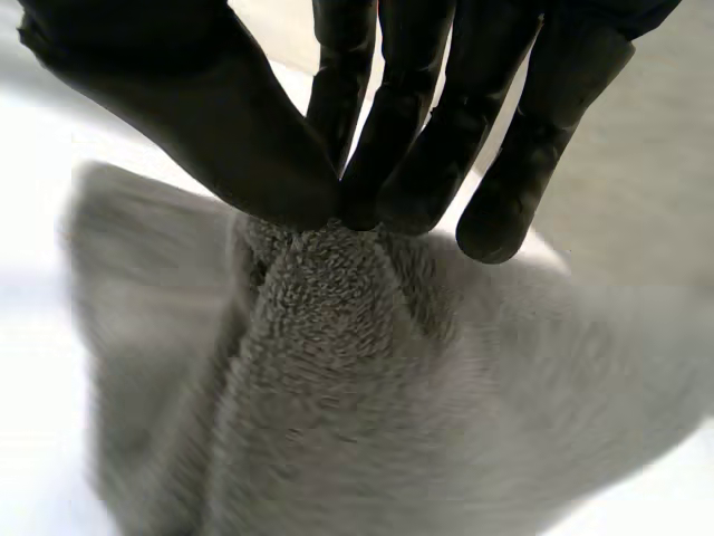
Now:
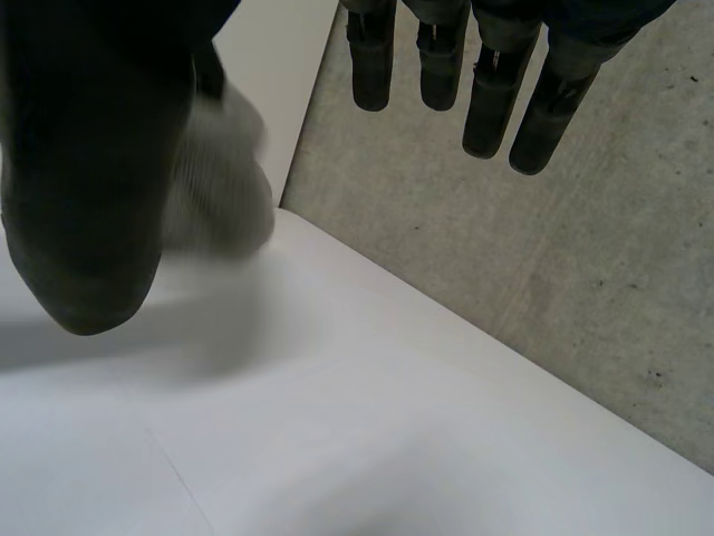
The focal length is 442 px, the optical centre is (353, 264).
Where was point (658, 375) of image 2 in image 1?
out of view
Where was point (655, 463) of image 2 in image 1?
out of view
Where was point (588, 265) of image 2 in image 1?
out of view
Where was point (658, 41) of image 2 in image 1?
out of view
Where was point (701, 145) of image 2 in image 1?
out of view
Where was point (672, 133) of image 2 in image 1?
out of view
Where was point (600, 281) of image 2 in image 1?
out of view
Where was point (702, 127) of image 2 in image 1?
out of view
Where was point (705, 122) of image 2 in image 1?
out of view
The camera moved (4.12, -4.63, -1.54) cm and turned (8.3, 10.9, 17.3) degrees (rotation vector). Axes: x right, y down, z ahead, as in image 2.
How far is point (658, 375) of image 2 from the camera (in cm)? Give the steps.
Match in image 1: out of view, so can't triangulate
Depth ≈ 56.8 cm
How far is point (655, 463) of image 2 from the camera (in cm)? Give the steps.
Match in image 1: out of view, so can't triangulate
Depth ≈ 51.9 cm
